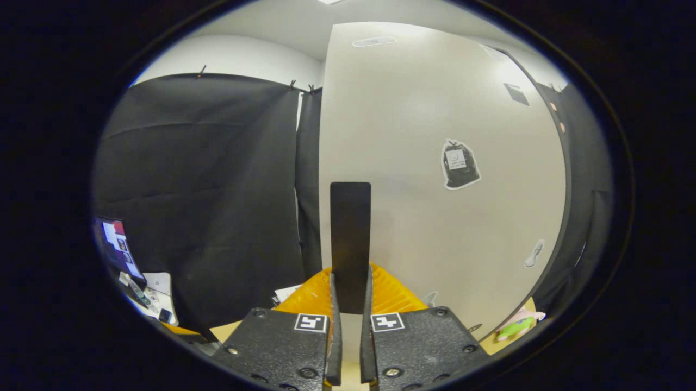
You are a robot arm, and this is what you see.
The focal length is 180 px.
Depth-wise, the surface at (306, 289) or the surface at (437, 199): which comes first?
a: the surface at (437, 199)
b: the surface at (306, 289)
b
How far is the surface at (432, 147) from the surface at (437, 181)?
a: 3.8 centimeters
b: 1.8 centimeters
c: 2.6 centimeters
a
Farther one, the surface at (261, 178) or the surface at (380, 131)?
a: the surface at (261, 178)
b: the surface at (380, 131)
a
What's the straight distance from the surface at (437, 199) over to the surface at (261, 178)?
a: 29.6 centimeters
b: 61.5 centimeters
b
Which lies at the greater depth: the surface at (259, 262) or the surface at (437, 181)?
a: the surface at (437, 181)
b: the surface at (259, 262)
b
